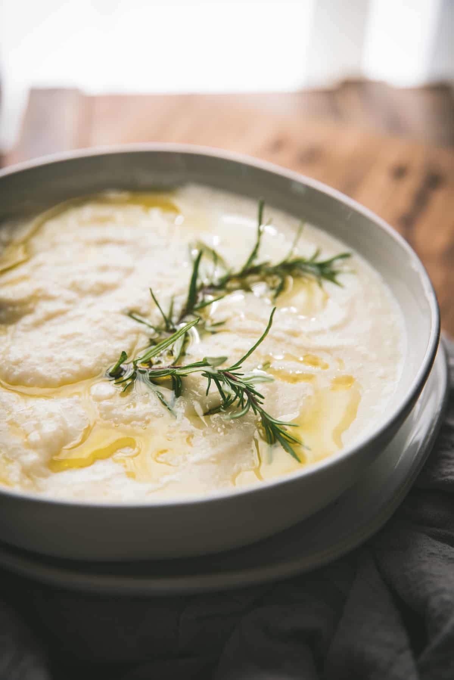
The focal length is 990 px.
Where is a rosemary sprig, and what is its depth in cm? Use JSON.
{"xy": [222, 379], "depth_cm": 36.8}
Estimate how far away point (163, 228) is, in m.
0.48
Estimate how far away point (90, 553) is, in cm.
33.7
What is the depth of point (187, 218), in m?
0.49
